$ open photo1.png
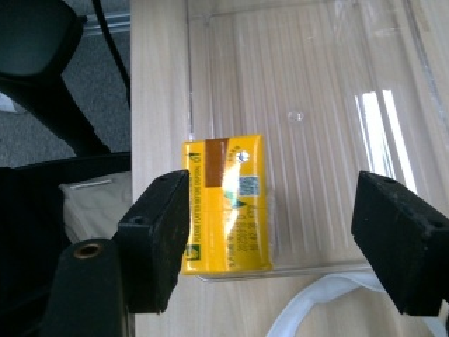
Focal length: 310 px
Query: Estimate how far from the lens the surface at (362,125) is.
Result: ~259 millimetres
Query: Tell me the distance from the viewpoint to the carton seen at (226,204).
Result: ~138 millimetres
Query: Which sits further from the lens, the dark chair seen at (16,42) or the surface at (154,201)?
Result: the dark chair seen at (16,42)
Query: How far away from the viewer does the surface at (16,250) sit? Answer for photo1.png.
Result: ~313 millimetres
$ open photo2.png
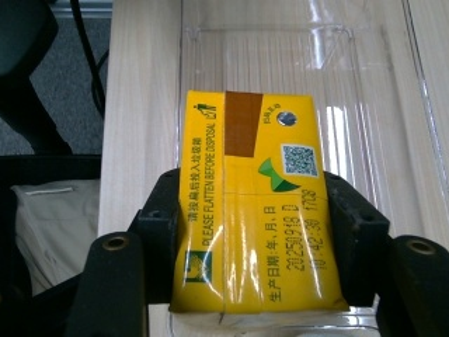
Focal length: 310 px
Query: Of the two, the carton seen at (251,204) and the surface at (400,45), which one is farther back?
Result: the surface at (400,45)
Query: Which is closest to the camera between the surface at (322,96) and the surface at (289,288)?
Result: the surface at (289,288)
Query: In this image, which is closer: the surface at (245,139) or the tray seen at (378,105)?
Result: the surface at (245,139)
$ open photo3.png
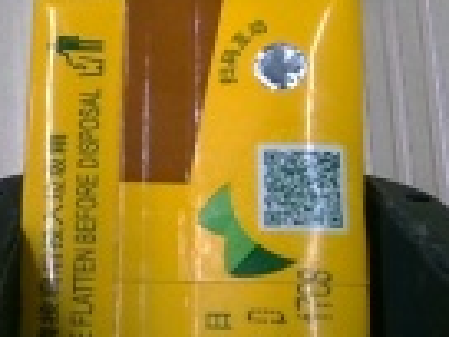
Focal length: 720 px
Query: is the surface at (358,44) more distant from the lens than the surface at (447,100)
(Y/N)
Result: N
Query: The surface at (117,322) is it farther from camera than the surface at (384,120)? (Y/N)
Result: N
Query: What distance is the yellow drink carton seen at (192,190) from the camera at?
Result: ~69 millimetres
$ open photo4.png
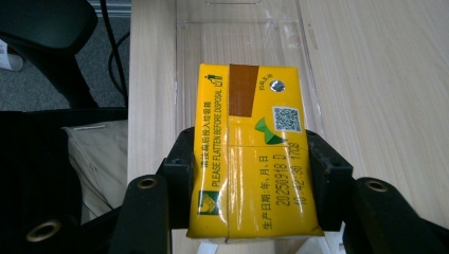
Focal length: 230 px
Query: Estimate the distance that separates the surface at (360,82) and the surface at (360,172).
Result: ~142 millimetres
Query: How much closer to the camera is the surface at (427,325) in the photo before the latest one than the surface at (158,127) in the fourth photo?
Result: 232 millimetres
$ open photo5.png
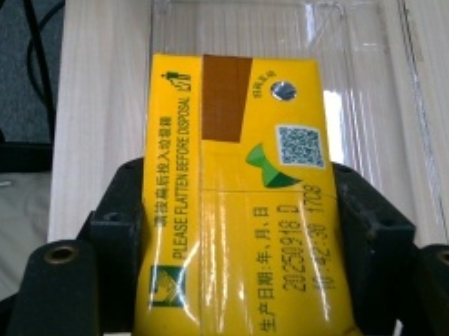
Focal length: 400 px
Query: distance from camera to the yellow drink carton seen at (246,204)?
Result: ~70 millimetres
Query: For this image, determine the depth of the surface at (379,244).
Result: ~68 millimetres
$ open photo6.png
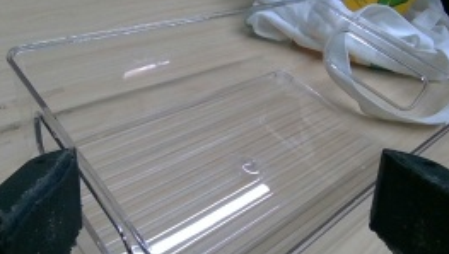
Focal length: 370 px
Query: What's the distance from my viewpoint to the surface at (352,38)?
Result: ~402 millimetres
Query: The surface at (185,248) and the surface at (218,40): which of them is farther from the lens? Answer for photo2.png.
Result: the surface at (218,40)
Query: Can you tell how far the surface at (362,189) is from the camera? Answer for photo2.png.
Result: ~252 millimetres
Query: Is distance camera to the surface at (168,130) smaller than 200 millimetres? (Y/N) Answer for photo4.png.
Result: N
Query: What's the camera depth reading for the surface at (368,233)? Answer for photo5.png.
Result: ~69 millimetres
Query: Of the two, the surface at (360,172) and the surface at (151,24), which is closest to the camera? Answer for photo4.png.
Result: the surface at (360,172)
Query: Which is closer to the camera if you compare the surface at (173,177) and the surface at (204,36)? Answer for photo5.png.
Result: the surface at (173,177)
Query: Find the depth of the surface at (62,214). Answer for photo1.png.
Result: ~367 millimetres
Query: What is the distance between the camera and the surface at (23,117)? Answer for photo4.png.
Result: ~387 millimetres
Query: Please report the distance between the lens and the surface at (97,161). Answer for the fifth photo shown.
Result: ~278 millimetres
